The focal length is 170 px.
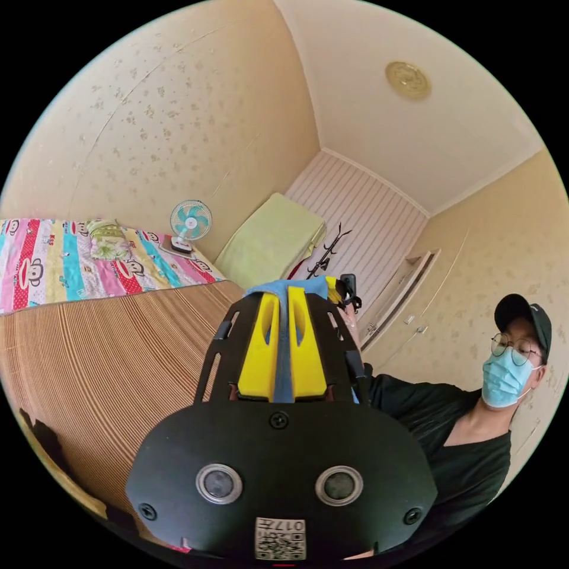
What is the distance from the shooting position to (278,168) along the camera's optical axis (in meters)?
1.900

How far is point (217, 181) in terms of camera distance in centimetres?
137.4

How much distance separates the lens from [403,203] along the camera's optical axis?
7.062 ft

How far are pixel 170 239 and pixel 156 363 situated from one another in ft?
4.151

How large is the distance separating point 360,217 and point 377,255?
65.1 cm

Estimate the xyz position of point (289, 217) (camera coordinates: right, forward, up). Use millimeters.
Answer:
(24, 2111, 972)

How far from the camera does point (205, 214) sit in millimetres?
1242

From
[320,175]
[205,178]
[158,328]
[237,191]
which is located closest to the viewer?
[158,328]

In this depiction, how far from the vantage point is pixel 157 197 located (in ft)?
3.270

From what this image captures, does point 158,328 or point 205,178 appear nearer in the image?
point 158,328

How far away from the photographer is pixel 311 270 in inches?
95.42

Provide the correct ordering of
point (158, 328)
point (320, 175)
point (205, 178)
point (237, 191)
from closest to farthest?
point (158, 328), point (205, 178), point (237, 191), point (320, 175)

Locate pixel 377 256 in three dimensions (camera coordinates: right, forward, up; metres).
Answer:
(1.406, 2.342, 0.528)

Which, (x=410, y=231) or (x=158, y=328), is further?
(x=410, y=231)

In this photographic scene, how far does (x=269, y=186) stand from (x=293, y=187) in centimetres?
60.3

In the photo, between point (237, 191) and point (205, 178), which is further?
point (237, 191)

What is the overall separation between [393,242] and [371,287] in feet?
2.672

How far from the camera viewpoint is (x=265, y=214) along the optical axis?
6.991ft

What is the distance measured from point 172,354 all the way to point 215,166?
1.590 meters

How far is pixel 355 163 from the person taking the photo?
7.187 ft

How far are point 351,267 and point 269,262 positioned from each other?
48.72 inches

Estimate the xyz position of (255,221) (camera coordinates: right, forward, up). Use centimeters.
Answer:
(-44.6, 213.7, 94.1)

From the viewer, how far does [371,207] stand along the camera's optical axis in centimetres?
228.3
